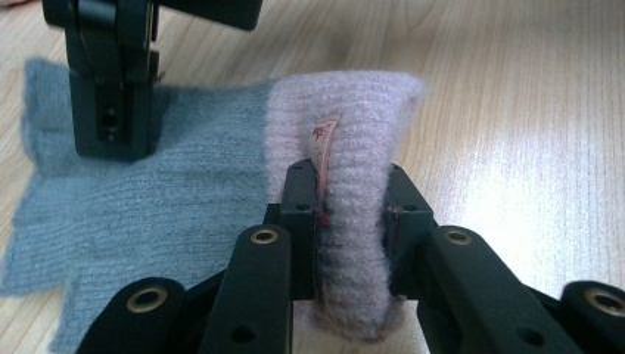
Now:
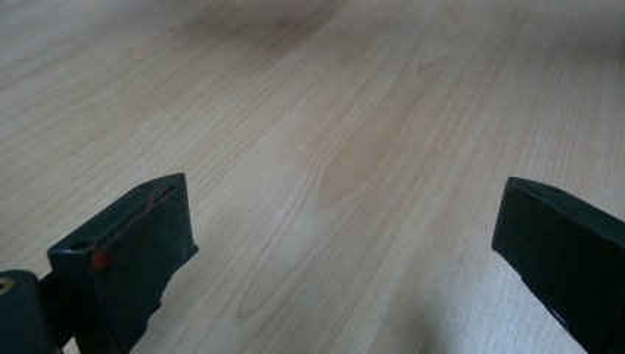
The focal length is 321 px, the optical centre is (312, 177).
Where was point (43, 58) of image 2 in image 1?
out of view
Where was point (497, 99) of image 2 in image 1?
[518, 48]
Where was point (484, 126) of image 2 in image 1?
[513, 94]
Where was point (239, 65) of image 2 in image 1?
[171, 70]
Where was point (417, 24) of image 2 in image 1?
out of view
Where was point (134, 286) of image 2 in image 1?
on the gripper
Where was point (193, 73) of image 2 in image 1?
hidden
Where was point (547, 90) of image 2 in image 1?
[577, 19]
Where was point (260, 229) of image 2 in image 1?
hidden
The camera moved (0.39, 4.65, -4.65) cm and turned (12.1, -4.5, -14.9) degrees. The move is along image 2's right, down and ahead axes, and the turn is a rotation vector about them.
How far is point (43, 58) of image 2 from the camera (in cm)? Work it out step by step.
Same point in image 1: out of view, so can't triangulate
Estimated depth ≈ 27.1 cm
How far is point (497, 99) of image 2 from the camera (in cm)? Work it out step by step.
Same point in image 1: (518, 48)
Lens distortion: small
Corrected for the turn = (518, 48) rotated by (-12.1, 4.5, 14.9) degrees = (564, 176)
Disparity in y = 176 - 99 = 77 px
Pixels from centre = 176 - 177 = -1 px
Depth = (focal length · move down - pixels from centre · move ahead) / disparity = (321 · 4.65 - (-1) · (-4.65)) / 77 = (1492.65 - 4.65) / 77 = 1488 / 77 = 19.3 cm
